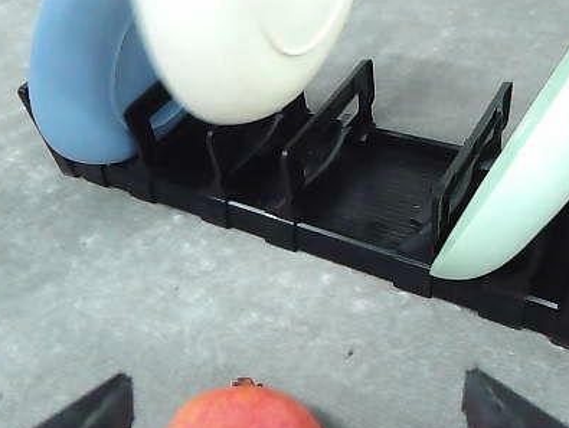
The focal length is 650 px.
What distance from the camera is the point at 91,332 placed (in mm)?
398

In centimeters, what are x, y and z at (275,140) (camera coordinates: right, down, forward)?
(-0.6, -5.3, 46.8)

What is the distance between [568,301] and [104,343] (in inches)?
10.21

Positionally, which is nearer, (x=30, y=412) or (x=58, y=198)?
(x=30, y=412)

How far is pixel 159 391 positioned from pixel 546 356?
207 millimetres

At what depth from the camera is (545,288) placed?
330 millimetres

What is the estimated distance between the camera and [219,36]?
269 millimetres

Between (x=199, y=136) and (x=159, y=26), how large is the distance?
0.230m

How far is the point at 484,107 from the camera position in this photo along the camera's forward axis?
486 mm

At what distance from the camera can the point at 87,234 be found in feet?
1.525

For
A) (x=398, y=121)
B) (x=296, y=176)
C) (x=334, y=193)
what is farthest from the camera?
(x=398, y=121)

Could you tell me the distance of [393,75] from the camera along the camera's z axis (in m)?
0.538

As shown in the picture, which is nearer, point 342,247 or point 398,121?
point 342,247

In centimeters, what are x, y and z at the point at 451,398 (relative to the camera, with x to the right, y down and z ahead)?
(8.4, 9.3, 32.3)

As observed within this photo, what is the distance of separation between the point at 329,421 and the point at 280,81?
0.558ft

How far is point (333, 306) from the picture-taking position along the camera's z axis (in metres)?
0.378

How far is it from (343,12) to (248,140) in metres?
0.157

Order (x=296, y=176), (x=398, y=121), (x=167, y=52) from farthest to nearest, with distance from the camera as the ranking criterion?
(x=398, y=121), (x=296, y=176), (x=167, y=52)

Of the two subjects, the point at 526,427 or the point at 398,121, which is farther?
the point at 398,121

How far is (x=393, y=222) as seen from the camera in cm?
40.8

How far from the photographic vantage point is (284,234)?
0.409m

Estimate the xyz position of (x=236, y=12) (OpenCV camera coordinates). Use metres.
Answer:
(-0.019, -0.081, 0.264)

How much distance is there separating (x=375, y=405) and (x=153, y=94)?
25.0cm
